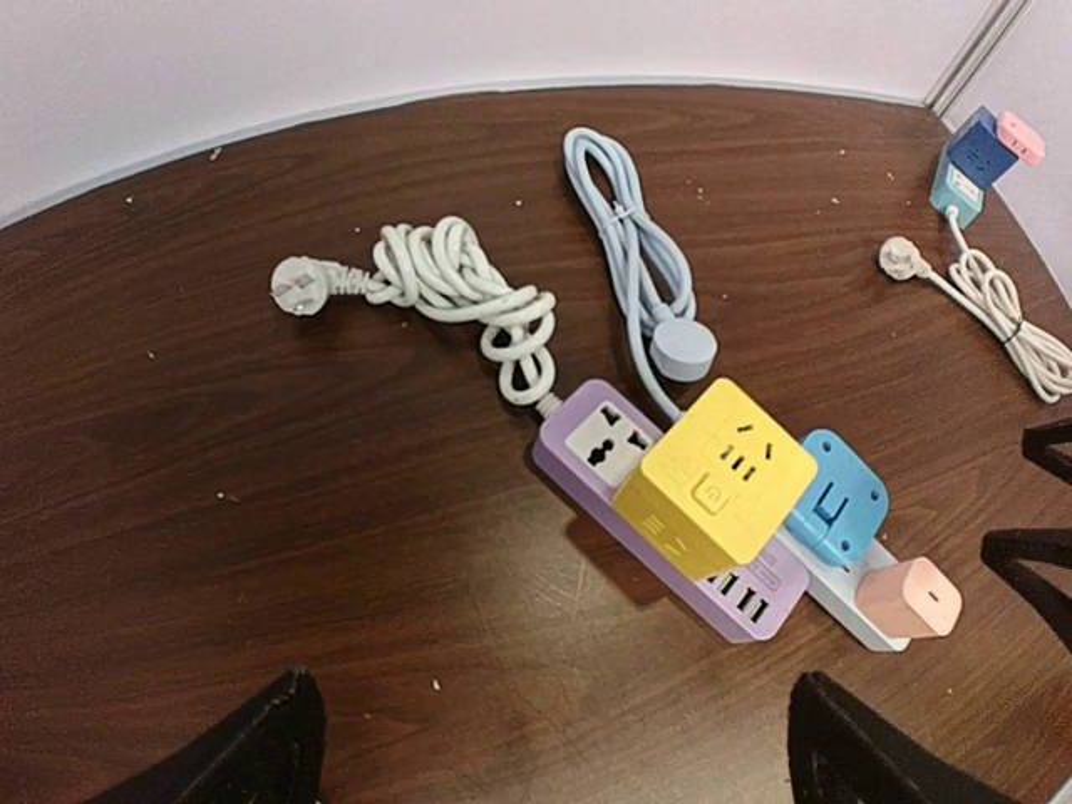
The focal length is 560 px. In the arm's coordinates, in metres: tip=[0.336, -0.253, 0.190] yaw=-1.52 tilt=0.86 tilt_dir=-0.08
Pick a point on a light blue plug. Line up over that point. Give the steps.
Light blue plug: at (840, 515)
Where the gripper would land: (503, 676)
Error right in the image ≈ 0.170 m
Error up in the image ≈ 0.073 m
Image right, in the arm's axes = (cos(yaw), sin(yaw)) = (cos(-1.52), sin(-1.52)) = (0.051, -0.999)
Image up, in the arm's axes = (-sin(yaw), cos(yaw)) = (0.999, 0.051)
Move = error right * image right + error up * image up = 0.170 * (0.051, -0.999) + 0.073 * (0.999, 0.051) = (0.082, -0.166) m
New position = tip + move = (0.336, -0.253) + (0.082, -0.166) = (0.418, -0.419) m
Length of the move = sqrt(0.082^2 + (-0.166)^2) = 0.185 m
Already lined up (within 0.02 m)? 0.185 >= 0.02, so no
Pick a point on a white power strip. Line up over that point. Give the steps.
White power strip: at (831, 585)
Where the gripper would land: (503, 676)
Error right in the image ≈ 0.171 m
Error up in the image ≈ 0.039 m
Image right, in the arm's axes = (cos(yaw), sin(yaw)) = (cos(-1.52), sin(-1.52)) = (0.051, -0.999)
Image up, in the arm's axes = (-sin(yaw), cos(yaw)) = (0.999, 0.051)
Move = error right * image right + error up * image up = 0.171 * (0.051, -0.999) + 0.039 * (0.999, 0.051) = (0.048, -0.169) m
New position = tip + move = (0.336, -0.253) + (0.048, -0.169) = (0.384, -0.422) m
Length of the move = sqrt(0.048^2 + (-0.169)^2) = 0.176 m
Already lined up (within 0.02 m)? 0.176 >= 0.02, so no
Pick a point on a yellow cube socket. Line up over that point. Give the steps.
Yellow cube socket: at (724, 478)
Where the gripper would land: (503, 676)
Error right in the image ≈ 0.080 m
Error up in the image ≈ 0.077 m
Image right, in the arm's axes = (cos(yaw), sin(yaw)) = (cos(-1.52), sin(-1.52)) = (0.051, -0.999)
Image up, in the arm's axes = (-sin(yaw), cos(yaw)) = (0.999, 0.051)
Move = error right * image right + error up * image up = 0.080 * (0.051, -0.999) + 0.077 * (0.999, 0.051) = (0.081, -0.076) m
New position = tip + move = (0.336, -0.253) + (0.081, -0.076) = (0.417, -0.329) m
Length of the move = sqrt(0.081^2 + (-0.076)^2) = 0.111 m
Already lined up (within 0.02 m)? 0.111 >= 0.02, so no
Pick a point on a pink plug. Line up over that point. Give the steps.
Pink plug: at (913, 603)
Where the gripper would land: (503, 676)
Error right in the image ≈ 0.193 m
Error up in the image ≈ 0.021 m
Image right, in the arm's axes = (cos(yaw), sin(yaw)) = (cos(-1.52), sin(-1.52)) = (0.051, -0.999)
Image up, in the arm's axes = (-sin(yaw), cos(yaw)) = (0.999, 0.051)
Move = error right * image right + error up * image up = 0.193 * (0.051, -0.999) + 0.021 * (0.999, 0.051) = (0.031, -0.192) m
New position = tip + move = (0.336, -0.253) + (0.031, -0.192) = (0.367, -0.445) m
Length of the move = sqrt(0.031^2 + (-0.192)^2) = 0.194 m
Already lined up (within 0.02 m)? 0.194 >= 0.02, so no
